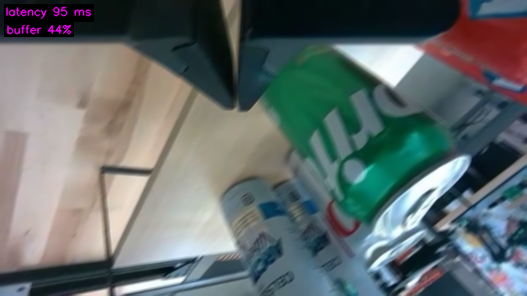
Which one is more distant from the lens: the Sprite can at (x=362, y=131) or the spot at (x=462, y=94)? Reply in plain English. The spot at (x=462, y=94), I'd say.
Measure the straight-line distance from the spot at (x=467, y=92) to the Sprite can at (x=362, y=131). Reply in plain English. ~3.212 m
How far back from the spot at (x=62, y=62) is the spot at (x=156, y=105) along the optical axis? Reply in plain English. Estimated 0.076 m.
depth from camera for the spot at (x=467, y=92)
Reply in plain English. Its depth is about 2.594 m.
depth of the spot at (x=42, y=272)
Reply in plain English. I'd estimate 0.433 m.
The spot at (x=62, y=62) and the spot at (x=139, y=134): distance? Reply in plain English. Roughly 0.119 m.
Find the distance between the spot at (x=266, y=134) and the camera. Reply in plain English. It's 0.236 m away.
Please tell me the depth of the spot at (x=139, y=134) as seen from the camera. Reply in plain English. Around 0.349 m.
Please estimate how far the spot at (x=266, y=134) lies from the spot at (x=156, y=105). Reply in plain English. Straight line: 0.171 m.
